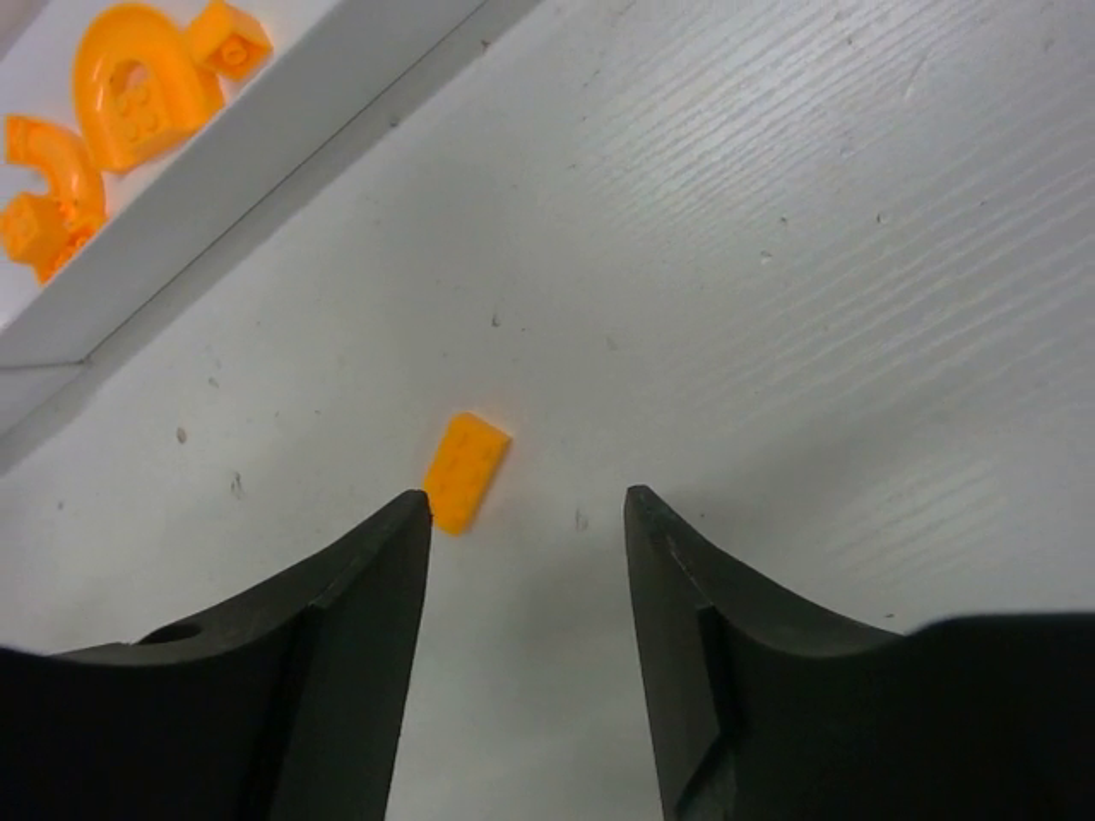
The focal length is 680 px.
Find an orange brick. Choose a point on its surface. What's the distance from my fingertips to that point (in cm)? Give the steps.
Where the fingertips would meet: pixel (527, 503), depth ~ 14.9 cm
Orange brick: pixel (473, 445), depth ~ 19.0 cm
Ahead = object depth - fingertip depth = 19.0 - 14.9 = 4.1 cm
Right of the fingertips ~ -1.7 cm
Down from the fingertips ~ -1.1 cm
Straight-line distance = sqrt(ahead**2 + right**2 + down**2) = sqrt(4.1**2 + (-1.7)**2 + (-1.1)**2) = 4.6 cm
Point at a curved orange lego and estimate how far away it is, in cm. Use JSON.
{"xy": [142, 94], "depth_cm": 19.8}
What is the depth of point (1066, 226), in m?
0.14
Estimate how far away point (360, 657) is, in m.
0.09
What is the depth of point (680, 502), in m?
0.18
